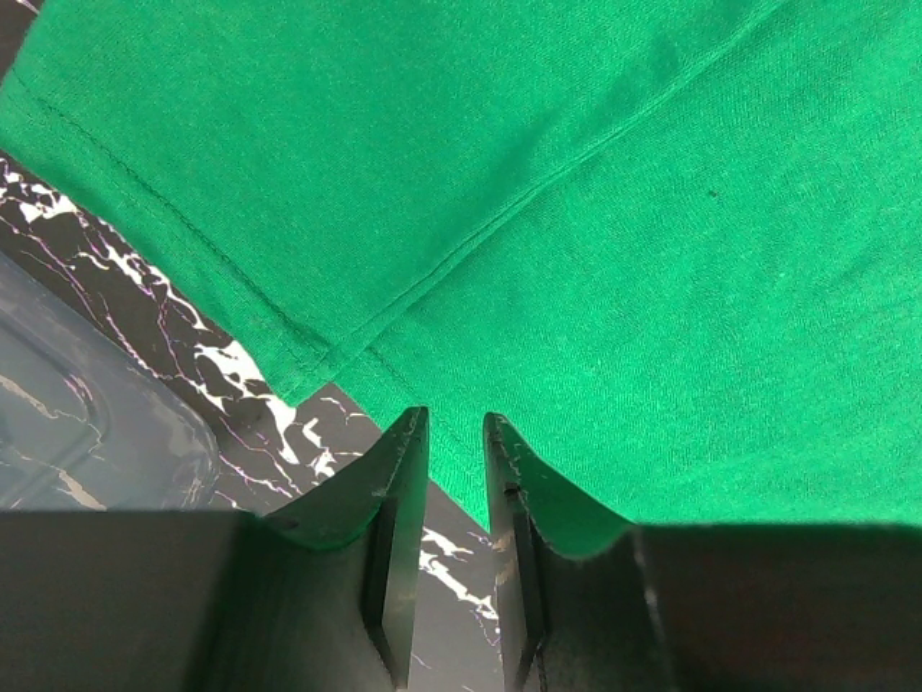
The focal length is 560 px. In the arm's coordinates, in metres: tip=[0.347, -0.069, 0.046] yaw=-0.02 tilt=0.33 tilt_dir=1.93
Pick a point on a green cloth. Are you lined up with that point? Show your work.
Green cloth: at (623, 224)
Going straight down, the gripper lands at: (471, 354)
Offset right in the picture ≈ 0.040 m
Offset up in the picture ≈ 0.046 m
Picture right, in the arm's axes = (cos(yaw), sin(yaw)) = (cos(-0.02), sin(-0.02)) = (1.000, -0.020)
Picture up, in the arm's axes = (-sin(yaw), cos(yaw)) = (0.020, 1.000)
Move = offset right × picture right + offset up × picture up = 0.040 × (1.000, -0.020) + 0.046 × (0.020, 1.000) = (0.041, 0.045) m
Goal = tip + move = (0.347, -0.069) + (0.041, 0.045) = (0.388, -0.024) m
Distance to move = √(0.041² + 0.045²) = 0.061 m
Lined up (within 0.02 m)? 0.061 ≥ 0.02, so no
